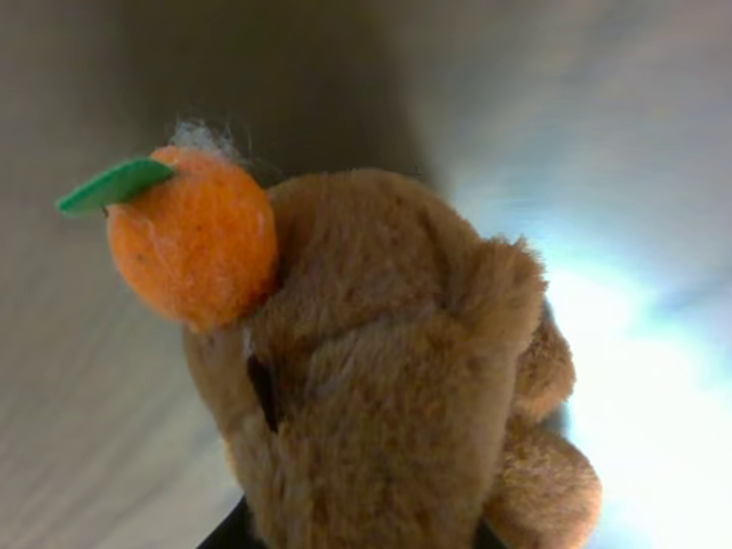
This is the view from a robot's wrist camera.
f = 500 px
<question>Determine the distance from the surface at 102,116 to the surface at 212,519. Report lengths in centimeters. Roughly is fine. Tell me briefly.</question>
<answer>The distance from the surface at 102,116 to the surface at 212,519 is 13 cm.</answer>
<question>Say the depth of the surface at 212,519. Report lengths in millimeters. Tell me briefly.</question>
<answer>The distance from the camera to the surface at 212,519 is 158 mm.</answer>
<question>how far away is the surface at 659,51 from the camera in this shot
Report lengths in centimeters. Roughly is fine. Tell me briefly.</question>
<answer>From where the picture was taken, the surface at 659,51 is about 9 cm away.</answer>
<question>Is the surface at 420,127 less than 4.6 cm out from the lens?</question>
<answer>No.</answer>
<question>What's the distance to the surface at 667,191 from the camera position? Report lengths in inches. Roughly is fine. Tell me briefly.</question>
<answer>The camera sees the surface at 667,191 at a depth of 4 in.</answer>
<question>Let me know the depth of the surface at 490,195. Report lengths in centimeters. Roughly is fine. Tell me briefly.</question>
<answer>The camera sees the surface at 490,195 at a depth of 10 cm.</answer>
